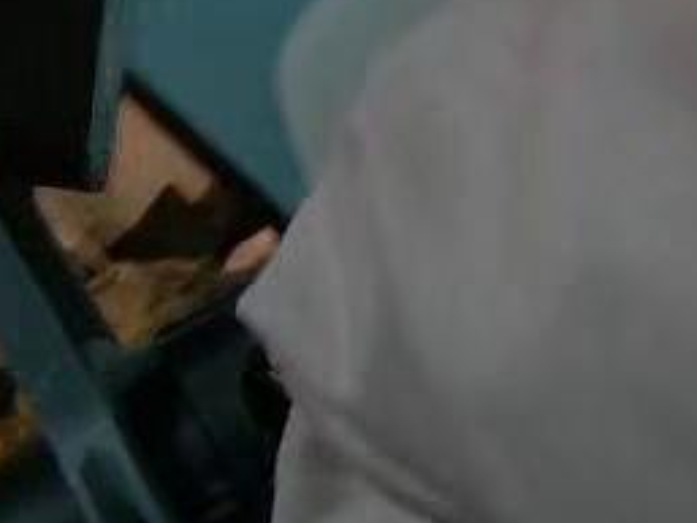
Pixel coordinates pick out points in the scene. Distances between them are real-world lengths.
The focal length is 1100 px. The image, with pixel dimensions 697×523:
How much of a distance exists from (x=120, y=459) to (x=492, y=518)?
9.0 centimetres

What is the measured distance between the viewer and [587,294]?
0.07 metres

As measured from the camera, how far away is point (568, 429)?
0.07 metres

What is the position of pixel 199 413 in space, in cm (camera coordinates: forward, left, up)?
(15.8, 2.0, -2.1)

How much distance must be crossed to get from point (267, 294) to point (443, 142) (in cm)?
2.7

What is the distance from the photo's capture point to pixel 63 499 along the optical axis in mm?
168

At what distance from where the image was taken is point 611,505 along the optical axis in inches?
2.67

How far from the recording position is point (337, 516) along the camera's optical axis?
0.316ft

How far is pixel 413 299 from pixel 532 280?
0.01m

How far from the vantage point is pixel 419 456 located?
83mm

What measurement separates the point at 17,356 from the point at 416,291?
0.303 feet

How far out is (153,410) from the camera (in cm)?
16.0

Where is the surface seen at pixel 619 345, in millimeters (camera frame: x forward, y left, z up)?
(66, -17, -5)

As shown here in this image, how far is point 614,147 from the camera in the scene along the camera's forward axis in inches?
2.66

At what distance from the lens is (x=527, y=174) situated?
72 millimetres

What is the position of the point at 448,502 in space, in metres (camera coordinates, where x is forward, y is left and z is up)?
(0.082, -0.008, -0.018)

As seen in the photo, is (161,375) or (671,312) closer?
(671,312)

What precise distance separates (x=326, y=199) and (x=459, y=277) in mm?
23
